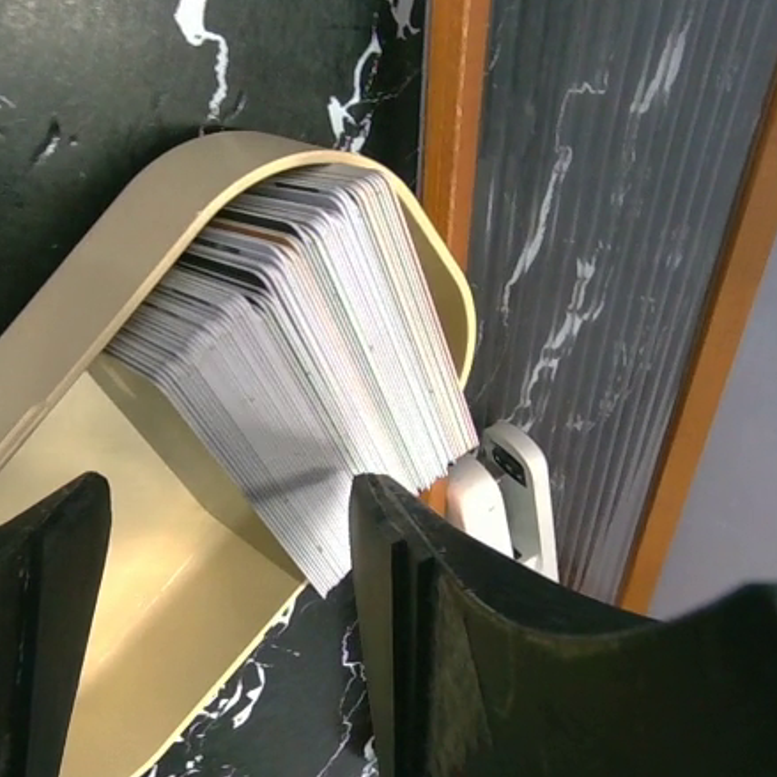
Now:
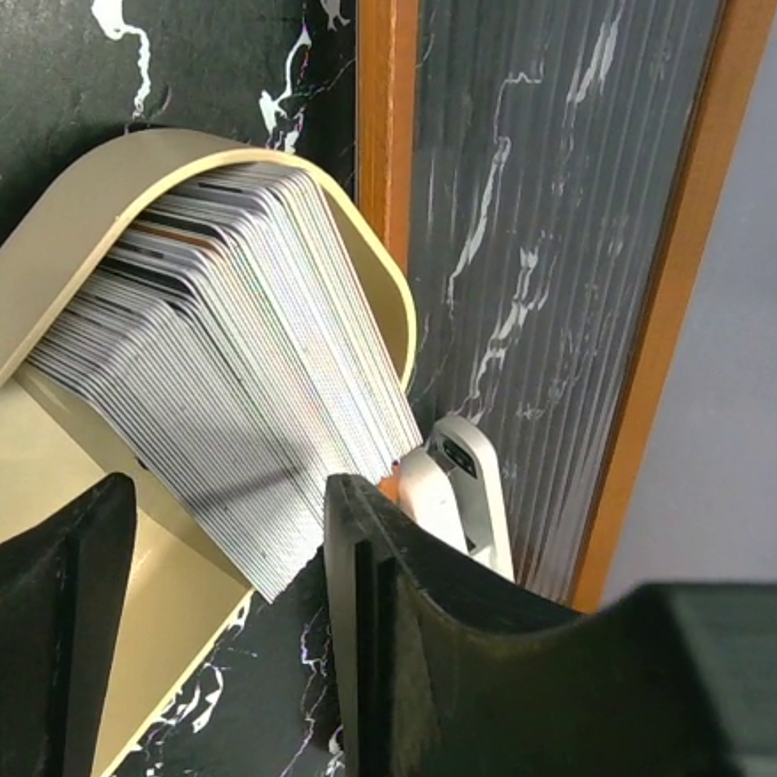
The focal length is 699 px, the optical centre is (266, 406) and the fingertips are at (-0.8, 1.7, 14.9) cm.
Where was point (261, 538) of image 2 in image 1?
[318, 531]
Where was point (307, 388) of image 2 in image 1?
[370, 385]
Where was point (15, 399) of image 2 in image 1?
[85, 387]
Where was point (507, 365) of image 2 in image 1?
[559, 375]
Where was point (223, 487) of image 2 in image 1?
[285, 479]
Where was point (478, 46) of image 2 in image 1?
[544, 56]
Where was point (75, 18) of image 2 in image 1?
[159, 24]
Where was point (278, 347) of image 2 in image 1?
[346, 344]
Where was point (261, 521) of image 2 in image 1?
[319, 514]
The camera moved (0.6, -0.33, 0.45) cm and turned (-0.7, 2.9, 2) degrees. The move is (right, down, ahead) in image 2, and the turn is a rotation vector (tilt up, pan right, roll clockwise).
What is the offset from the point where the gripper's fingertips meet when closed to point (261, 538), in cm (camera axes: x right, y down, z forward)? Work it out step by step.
Same point in image 1: (318, 531)
Lens distortion: small
With the camera's turn undone = (318, 531) rotated by (0.7, -2.9, -2) degrees = (287, 521)
Disparity in x = 287 − 261 = 26 px
Pixels from centre = 287 − 266 = 21 px
Depth = (focal length × move right − pixels from centre × move ahead) ÷ disparity = (699 × 0.6 − 21 × 0.45) ÷ 26 = (419.4 − 9.45) ÷ 26 = 409.95 ÷ 26 = 15.8 cm
Right of the camera = (x − centre x) × depth ÷ focal length = (261 − 266) × 15.8 ÷ 699 = -0.1 cm
Down from the camera = (y − centre y) × depth ÷ focal length = (538 − 406) × 15.8 ÷ 699 = 3.0 cm
Offset = (right, down, depth) − fingertips = (-0.1, 3.0, 15.8) − (-0.8, 1.7, 14.9) = (0.7, 1.3, 0.9) cm
Would the fingertips close on that exact spot? maybe
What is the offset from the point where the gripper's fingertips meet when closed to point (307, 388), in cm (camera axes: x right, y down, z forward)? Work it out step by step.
Same point in image 1: (370, 385)
Lens distortion: small
With the camera's turn undone = (370, 385) rotated by (0.7, -2.9, -2) degrees = (333, 374)
Disparity in x = 333 − 307 = 26 px
Pixels from centre = 333 − 266 = 67 px
Depth = (focal length × move right − pixels from centre × move ahead) ÷ disparity = (699 × 0.6 − 67 × 0.45) ÷ 26 = (419.4 − 30.15) ÷ 26 = 389.25 ÷ 26 = 15.0 cm
Right of the camera = (x − centre x) × depth ÷ focal length = (307 − 266) × 15.0 ÷ 699 = 0.9 cm
Down from the camera = (y − centre y) × depth ÷ focal length = (388 − 406) × 15.0 ÷ 699 = -0.4 cm
Offset = (right, down, depth) − fingertips = (0.9, -0.4, 15.0) − (-0.8, 1.7, 14.9) = (1.7, -2.1, 0.1) cm
Would the fingertips close on that exact spot? no
